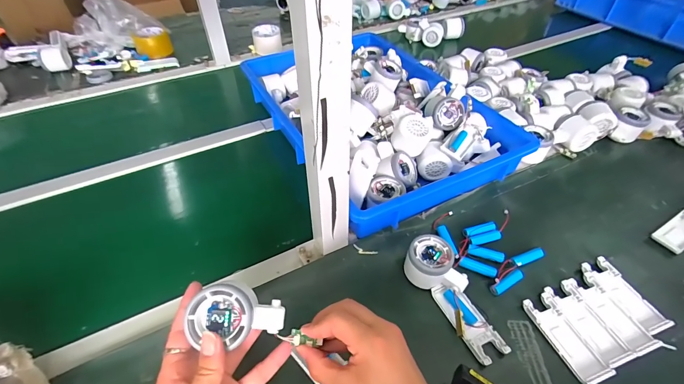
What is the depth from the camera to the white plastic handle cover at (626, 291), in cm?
44.1
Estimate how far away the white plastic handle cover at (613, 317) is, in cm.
42.3
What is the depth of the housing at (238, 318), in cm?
30.8
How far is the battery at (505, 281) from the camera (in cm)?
44.7
